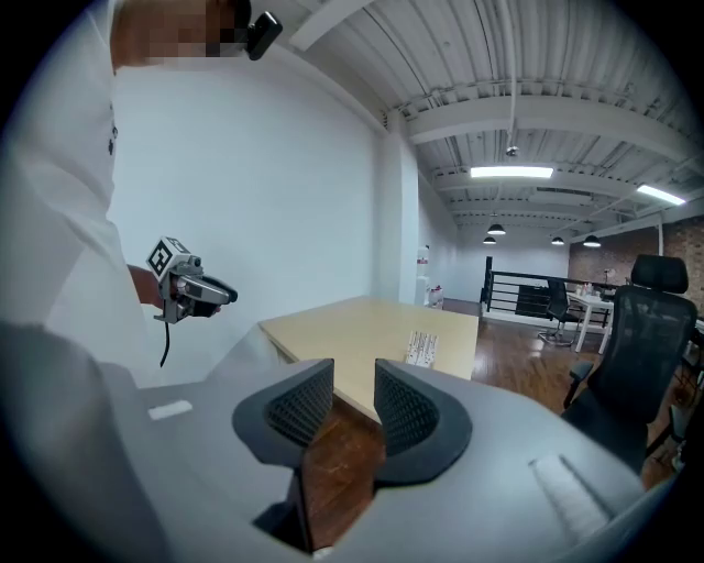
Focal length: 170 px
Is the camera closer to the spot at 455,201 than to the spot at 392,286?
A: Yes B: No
B: No
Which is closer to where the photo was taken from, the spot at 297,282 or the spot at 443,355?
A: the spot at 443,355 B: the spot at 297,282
A: the spot at 443,355
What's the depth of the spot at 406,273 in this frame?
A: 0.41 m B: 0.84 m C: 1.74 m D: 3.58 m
C: 1.74 m
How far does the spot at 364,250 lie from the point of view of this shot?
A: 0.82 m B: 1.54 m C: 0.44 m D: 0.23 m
B: 1.54 m
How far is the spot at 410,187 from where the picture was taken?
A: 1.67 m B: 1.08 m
A: 1.67 m
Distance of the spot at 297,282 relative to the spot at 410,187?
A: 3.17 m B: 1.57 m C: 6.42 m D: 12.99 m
B: 1.57 m
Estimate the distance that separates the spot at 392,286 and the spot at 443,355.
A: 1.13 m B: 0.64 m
A: 1.13 m
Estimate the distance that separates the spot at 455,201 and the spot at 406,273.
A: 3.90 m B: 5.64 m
A: 3.90 m
